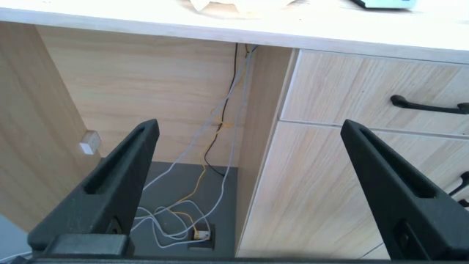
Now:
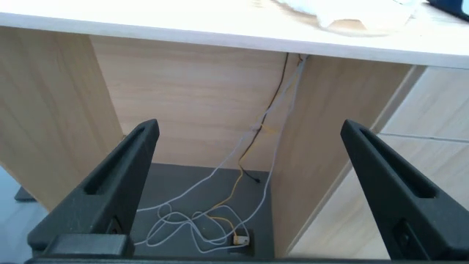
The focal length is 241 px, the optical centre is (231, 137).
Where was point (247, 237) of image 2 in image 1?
[208, 232]
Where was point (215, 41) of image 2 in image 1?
[84, 25]
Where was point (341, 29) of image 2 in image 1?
[211, 12]
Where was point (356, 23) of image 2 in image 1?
[229, 6]
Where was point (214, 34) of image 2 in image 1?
[78, 17]
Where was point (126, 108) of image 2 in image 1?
[86, 102]
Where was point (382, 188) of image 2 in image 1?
on the gripper
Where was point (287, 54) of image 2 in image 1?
[236, 47]
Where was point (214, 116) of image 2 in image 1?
[174, 111]
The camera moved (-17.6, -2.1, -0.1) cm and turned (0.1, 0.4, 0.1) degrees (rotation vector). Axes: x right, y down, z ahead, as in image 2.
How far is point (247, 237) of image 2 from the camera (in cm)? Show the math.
Same point in image 1: (208, 232)
Lens distortion: small
With the camera's turn undone = (208, 232) rotated by (-0.1, -0.4, -0.1) degrees = (206, 233)
Parallax in x = 206 - 247 = -41 px
Pixels from centre = 206 - 231 = -25 px
Depth = (focal length * move right - pixels from centre * move ahead) / parallax = (241 * (-17.6) - (-25) * (-0.1)) / (-41) = (-4241.6 - 2.5) / (-41) = -4244.1 / (-41) = 103.5 cm
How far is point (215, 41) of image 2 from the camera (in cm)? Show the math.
Same point in image 1: (84, 25)
Lens distortion: small
With the camera's turn undone = (84, 25) rotated by (-0.1, -0.4, -0.1) degrees = (82, 25)
Parallax in x = 82 - 215 = -133 px
Pixels from centre = 82 - 231 = -149 px
Depth = (focal length * move right - pixels from centre * move ahead) / parallax = (241 * (-17.6) - (-149) * (-0.1)) / (-133) = (-4241.6 - 14.9) / (-133) = -4256.5 / (-133) = 32.0 cm
